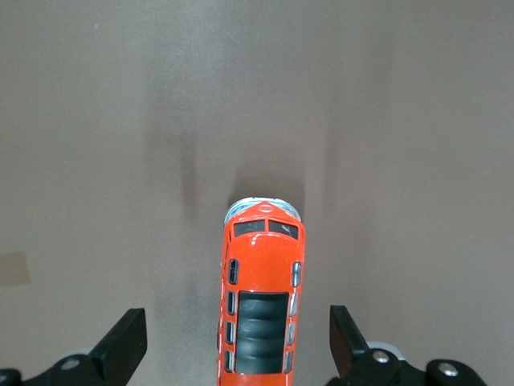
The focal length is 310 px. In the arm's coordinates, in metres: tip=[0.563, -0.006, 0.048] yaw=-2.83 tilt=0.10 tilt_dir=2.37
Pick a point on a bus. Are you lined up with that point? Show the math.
Bus: pixel (261, 293)
Going straight down, the gripper lands at: (239, 314)
Error right in the image ≈ 0.012 m
Error up in the image ≈ 0.012 m
Image right, in the arm's axes = (cos(yaw), sin(yaw)) = (cos(-2.83), sin(-2.83)) = (-0.952, -0.307)
Image up, in the arm's axes = (-sin(yaw), cos(yaw)) = (0.307, -0.952)
Move = error right · image right + error up · image up = 0.012 · (-0.952, -0.307) + 0.012 · (0.307, -0.952) = (-0.008, -0.015) m
Goal = tip + move = (0.563, -0.006) + (-0.008, -0.015) = (0.555, -0.021) m
Distance to move = √((-0.008)² + (-0.015)²) = 0.017 m
Lined up (within 0.02 m)? 0.017 < 0.02, so yes
